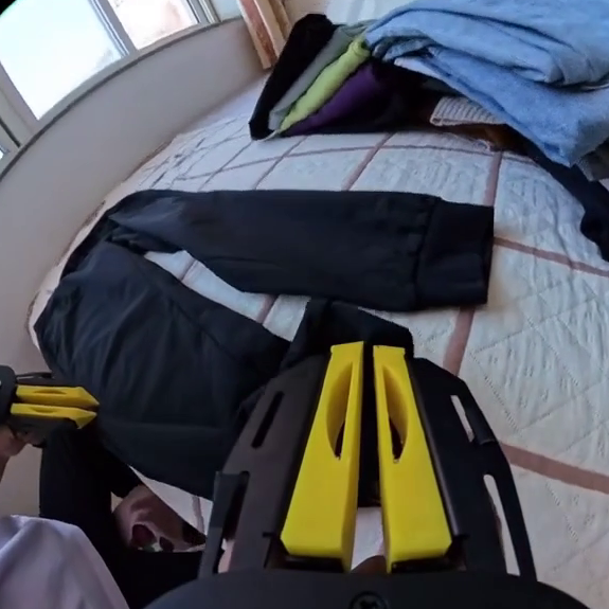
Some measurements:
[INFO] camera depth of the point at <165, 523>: 18.9 in.
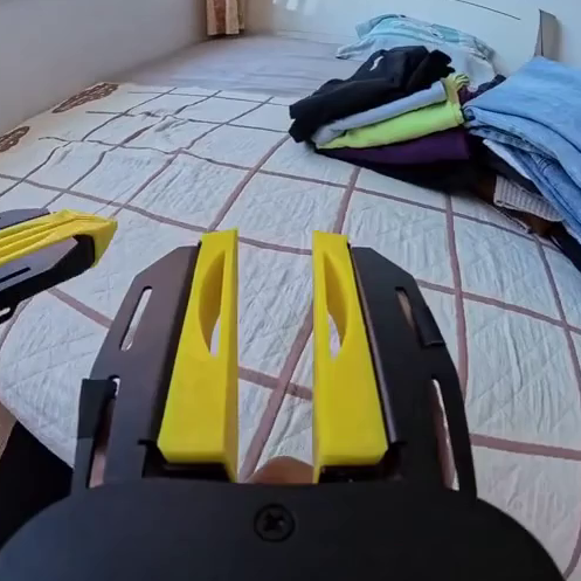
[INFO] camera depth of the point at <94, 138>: 27.7 in.
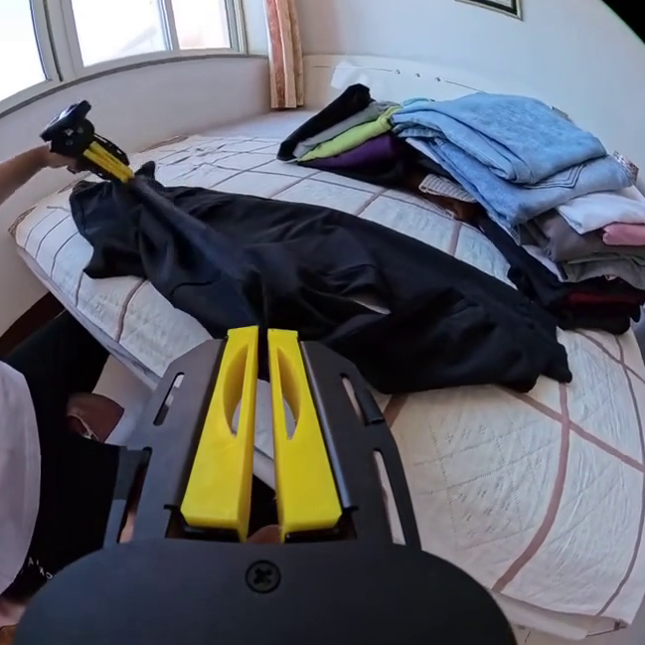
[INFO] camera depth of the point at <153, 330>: 12.2 in.
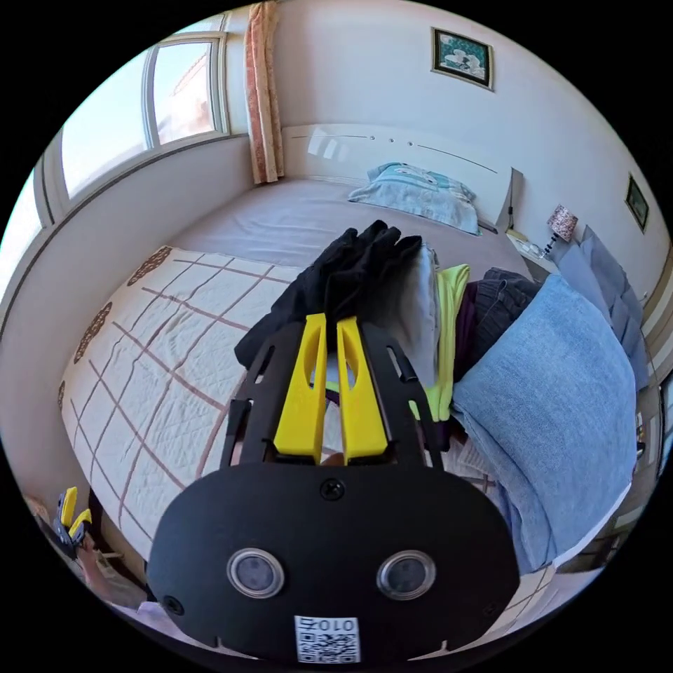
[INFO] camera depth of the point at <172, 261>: 24.6 in.
